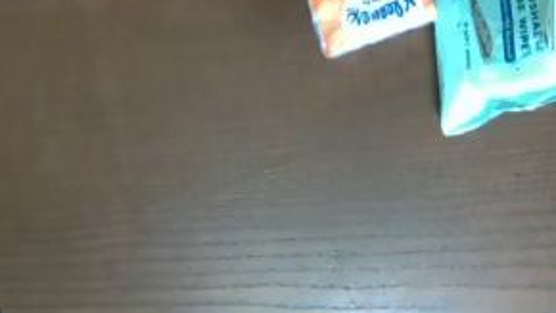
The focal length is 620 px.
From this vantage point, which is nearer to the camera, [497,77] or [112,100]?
[497,77]

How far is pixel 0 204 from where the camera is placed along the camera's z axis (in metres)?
0.32

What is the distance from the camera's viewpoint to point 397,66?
0.30 metres

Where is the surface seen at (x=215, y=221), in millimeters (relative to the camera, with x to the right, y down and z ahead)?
(-30, 32, 313)

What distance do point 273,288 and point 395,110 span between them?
0.349 ft

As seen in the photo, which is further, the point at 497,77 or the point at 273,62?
the point at 273,62

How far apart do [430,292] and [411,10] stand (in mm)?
136

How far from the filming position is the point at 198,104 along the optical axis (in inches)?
12.16

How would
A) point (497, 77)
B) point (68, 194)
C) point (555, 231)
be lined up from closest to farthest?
point (497, 77), point (555, 231), point (68, 194)

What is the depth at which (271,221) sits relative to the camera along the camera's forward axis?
31.0cm

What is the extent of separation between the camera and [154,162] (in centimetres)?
31.3

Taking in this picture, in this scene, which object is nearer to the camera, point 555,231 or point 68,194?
point 555,231

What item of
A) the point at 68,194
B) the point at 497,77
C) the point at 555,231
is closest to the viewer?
the point at 497,77

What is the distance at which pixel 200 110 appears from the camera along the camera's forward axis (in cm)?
30.9

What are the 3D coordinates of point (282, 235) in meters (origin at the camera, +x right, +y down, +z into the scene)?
(0.003, 0.038, 0.310)

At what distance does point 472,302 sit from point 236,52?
16.7 centimetres

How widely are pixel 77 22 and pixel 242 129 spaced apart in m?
0.10

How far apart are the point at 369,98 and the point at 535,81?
78mm

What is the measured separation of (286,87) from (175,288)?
0.12 m

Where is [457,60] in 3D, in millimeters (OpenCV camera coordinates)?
(79, -42, 269)

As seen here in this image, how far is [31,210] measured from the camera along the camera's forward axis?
321mm

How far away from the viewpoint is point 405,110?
0.30 meters

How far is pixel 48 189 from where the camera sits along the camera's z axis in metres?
0.32
